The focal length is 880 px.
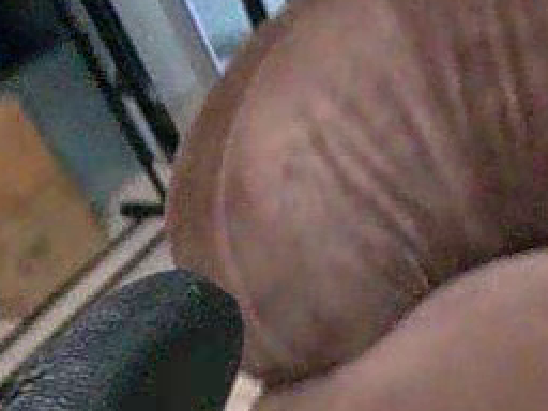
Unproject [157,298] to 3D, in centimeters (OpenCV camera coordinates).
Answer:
(-1.1, 0.9, 8.9)

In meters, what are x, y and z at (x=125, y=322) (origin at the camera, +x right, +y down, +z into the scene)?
(-0.013, 0.011, 0.083)

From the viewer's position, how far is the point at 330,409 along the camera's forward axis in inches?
33.48

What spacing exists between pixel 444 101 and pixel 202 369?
86.1 cm

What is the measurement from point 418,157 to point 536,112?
133 mm

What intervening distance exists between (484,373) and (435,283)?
0.207m

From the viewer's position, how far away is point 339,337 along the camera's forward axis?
916 mm

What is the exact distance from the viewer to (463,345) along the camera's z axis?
0.836 metres

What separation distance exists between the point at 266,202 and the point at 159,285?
78.9cm

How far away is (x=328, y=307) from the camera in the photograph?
90.7cm

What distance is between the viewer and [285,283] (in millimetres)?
886

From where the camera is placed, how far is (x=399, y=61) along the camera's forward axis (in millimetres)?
926

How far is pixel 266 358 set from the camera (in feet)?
2.971

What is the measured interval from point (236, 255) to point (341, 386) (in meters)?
0.169

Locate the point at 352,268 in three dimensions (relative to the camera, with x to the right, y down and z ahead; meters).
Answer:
(0.084, 0.067, 0.917)

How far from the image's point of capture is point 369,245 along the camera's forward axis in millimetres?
925

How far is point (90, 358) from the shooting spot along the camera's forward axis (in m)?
0.077
